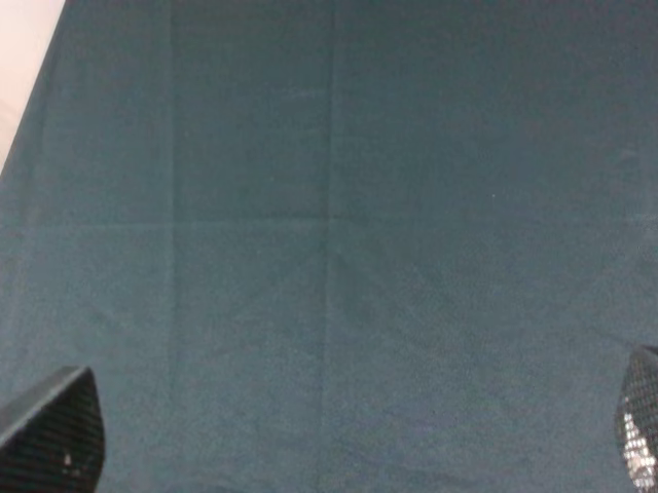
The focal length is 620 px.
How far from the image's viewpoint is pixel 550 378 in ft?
1.134

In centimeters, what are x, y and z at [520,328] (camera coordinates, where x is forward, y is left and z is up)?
(36.1, -10.7, -4.5)

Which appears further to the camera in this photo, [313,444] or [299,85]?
[299,85]

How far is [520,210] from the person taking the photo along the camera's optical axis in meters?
0.396

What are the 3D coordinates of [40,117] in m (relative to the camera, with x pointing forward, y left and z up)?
(0.459, 0.214, 0.097)

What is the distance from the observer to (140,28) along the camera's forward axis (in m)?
0.480

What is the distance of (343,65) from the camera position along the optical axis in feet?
1.484

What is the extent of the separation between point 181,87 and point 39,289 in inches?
6.83

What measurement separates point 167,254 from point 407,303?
155mm

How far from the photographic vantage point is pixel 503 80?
1.433ft

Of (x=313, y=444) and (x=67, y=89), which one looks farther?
(x=67, y=89)

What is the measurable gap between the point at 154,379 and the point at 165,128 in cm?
18.5

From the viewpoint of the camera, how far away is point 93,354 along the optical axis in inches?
14.19

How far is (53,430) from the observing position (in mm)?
99

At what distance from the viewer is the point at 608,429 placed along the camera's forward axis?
12.99 inches

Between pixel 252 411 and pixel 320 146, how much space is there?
0.607 ft

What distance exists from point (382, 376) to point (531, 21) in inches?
11.15

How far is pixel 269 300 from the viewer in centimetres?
37.7

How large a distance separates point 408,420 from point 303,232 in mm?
135

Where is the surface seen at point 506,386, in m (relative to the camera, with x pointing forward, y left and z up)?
(0.344, -0.094, -0.075)
